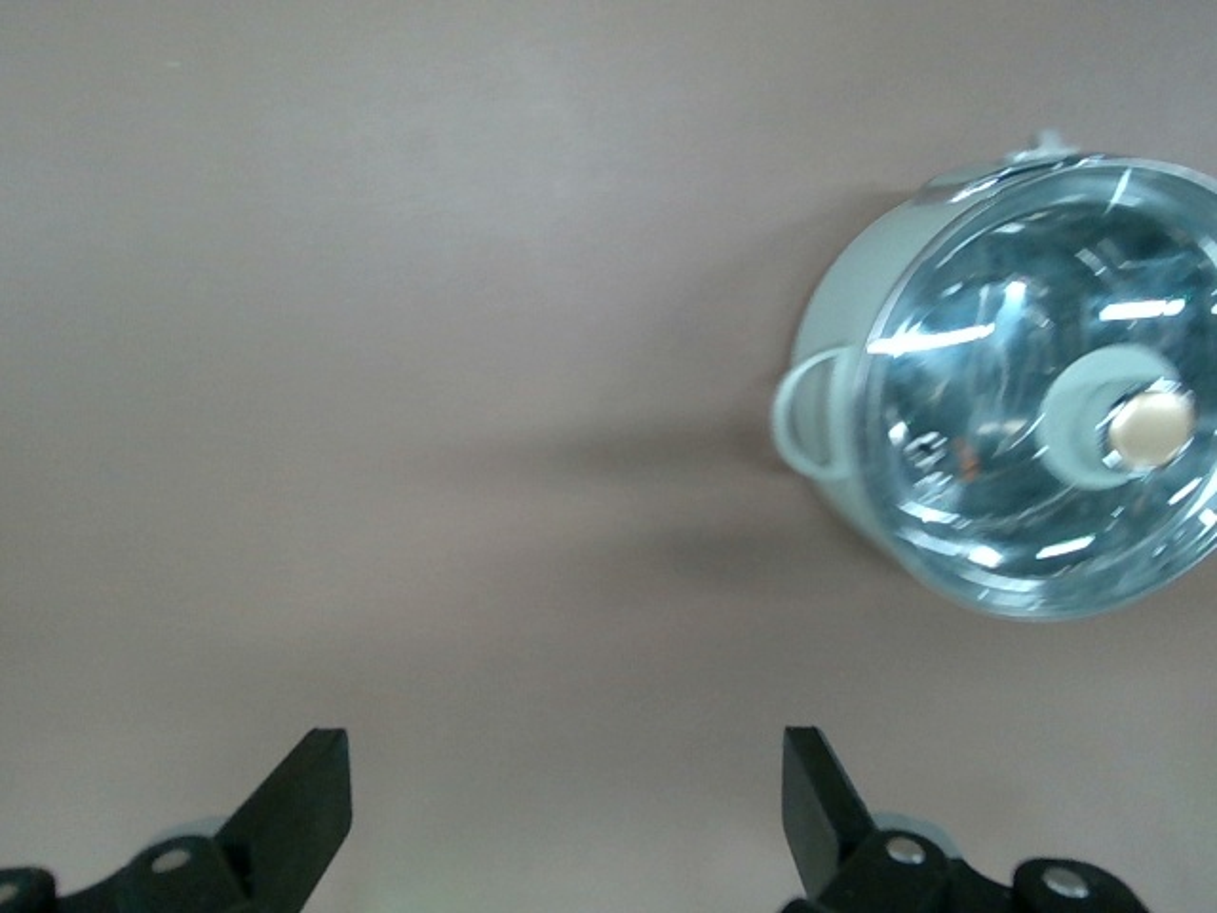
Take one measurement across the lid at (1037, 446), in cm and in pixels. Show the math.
Real size ≈ 23.9 cm
Endpoints: (1037, 174), (1037, 617)
Size in pixels = 617 − 174 = 443 px
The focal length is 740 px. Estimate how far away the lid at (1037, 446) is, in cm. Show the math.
Depth = focal length × real size ÷ size in pixels = 740 × 23.9 ÷ 443 = 39.9 cm
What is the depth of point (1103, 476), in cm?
35.0
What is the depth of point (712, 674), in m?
0.554
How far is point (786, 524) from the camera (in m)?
0.528
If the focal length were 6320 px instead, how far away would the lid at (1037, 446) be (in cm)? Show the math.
Depth = focal length × real size ÷ size in pixels = 6320 × 23.9 ÷ 443 = 341.0 cm
